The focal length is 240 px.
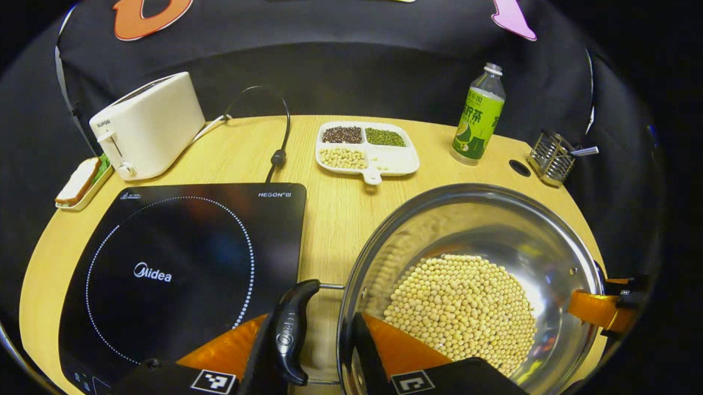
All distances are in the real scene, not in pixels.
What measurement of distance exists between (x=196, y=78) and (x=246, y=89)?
0.14 m

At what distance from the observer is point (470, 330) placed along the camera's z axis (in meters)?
0.15

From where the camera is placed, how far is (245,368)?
0.07 m

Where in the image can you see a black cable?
[278,160]

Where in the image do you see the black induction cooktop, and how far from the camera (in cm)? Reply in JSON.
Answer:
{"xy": [174, 266], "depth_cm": 14.8}

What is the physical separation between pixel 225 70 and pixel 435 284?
0.61 m

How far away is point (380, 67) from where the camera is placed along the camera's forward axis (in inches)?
18.62

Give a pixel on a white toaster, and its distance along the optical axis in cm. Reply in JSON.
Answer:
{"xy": [148, 125], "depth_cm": 24.0}

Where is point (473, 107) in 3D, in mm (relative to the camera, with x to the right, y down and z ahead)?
(189, -157, 304)

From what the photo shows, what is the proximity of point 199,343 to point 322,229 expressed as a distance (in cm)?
17.5

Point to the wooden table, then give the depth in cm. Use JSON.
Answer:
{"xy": [330, 207], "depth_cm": 27.5}

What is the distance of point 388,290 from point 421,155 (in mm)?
262

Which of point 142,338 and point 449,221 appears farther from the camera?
point 449,221

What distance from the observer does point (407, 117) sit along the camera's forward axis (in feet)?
1.88

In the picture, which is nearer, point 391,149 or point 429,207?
point 429,207

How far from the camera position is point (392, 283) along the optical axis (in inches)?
7.17

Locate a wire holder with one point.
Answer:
(552, 156)

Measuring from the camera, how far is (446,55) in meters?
0.44

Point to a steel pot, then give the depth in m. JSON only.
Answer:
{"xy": [515, 229], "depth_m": 0.197}

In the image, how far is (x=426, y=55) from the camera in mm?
448

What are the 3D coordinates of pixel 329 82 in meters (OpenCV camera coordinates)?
(-0.041, -0.305, 0.491)

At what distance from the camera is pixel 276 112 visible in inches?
20.55

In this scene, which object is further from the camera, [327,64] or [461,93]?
[461,93]
